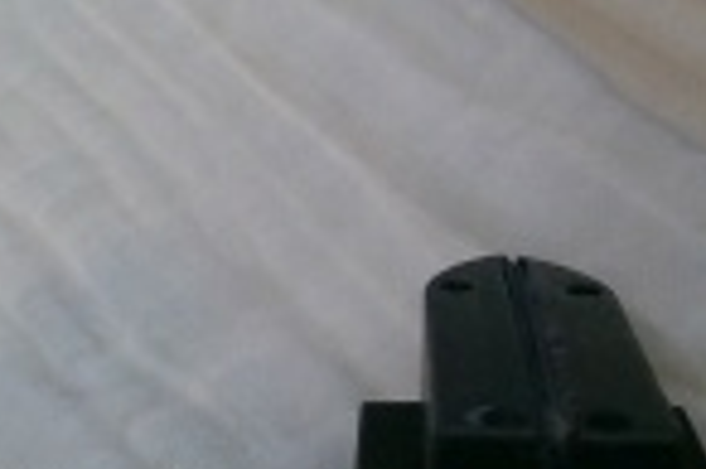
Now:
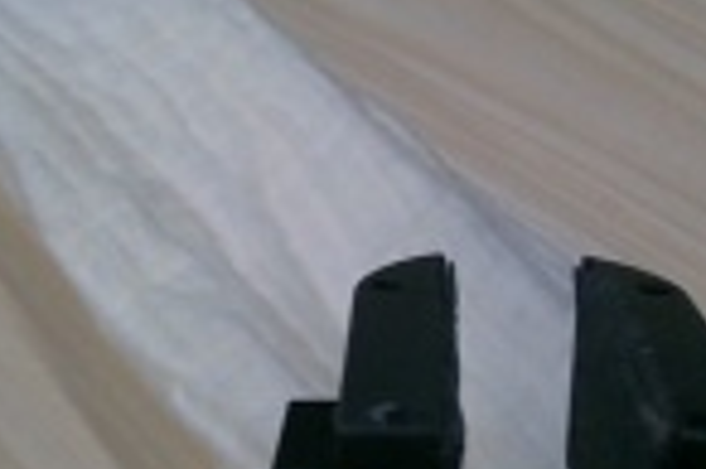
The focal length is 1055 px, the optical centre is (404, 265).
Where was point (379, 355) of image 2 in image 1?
on the gripper
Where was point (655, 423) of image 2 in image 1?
on the gripper
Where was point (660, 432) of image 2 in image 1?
on the gripper
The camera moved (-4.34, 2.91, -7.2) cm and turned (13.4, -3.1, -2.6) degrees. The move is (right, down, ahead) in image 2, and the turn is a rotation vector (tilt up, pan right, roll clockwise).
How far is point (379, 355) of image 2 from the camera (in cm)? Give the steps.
Match in image 1: it moves with the camera, so can't triangulate
Depth by eye ~ 8.4 cm
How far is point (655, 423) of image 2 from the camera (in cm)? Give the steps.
Match in image 1: it moves with the camera, so can't triangulate
Depth by eye ~ 7.4 cm
